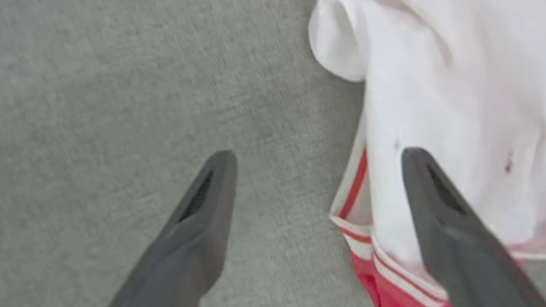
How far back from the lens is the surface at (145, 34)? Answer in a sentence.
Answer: From the lens, the surface at (145, 34) is about 0.194 m away.
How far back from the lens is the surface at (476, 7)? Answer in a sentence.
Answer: Measured from the camera, the surface at (476, 7) is 0.148 m away.
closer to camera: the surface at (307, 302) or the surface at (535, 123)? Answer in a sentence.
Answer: Checking the surface at (307, 302) against the surface at (535, 123), the one with less depth is the surface at (535, 123).
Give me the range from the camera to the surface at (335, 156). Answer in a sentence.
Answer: From where the picture was taken, the surface at (335, 156) is about 0.187 m away.
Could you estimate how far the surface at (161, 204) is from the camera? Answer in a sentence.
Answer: From where the picture was taken, the surface at (161, 204) is about 0.195 m away.
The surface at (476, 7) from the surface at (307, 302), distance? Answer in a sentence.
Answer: distance from the surface at (476, 7) to the surface at (307, 302) is roughly 0.143 m
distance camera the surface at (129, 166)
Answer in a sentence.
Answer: The surface at (129, 166) lies at roughly 0.196 m from the camera.
